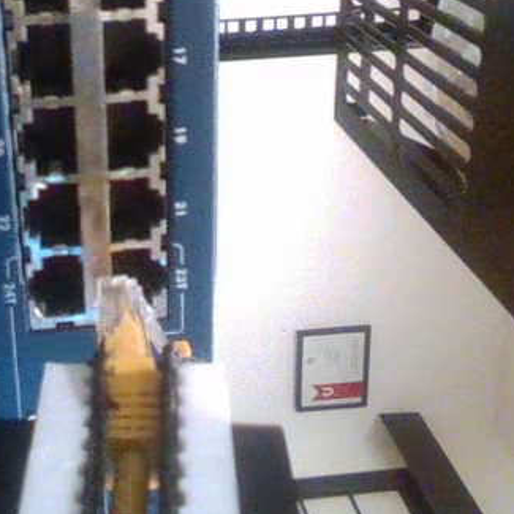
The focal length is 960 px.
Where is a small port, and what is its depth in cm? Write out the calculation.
Position in the image: (136, 132)
Edges: (135, 102), (135, 166)
Apparent size = 166 − 102 = 64 px
Physical size ≈ 1.2 cm
Distance = focal length × physical size / apparent size = 960 × 1.2 / 64 = 18.0 cm
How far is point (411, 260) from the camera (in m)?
3.51
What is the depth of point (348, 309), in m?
3.59
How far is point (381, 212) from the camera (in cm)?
336.0
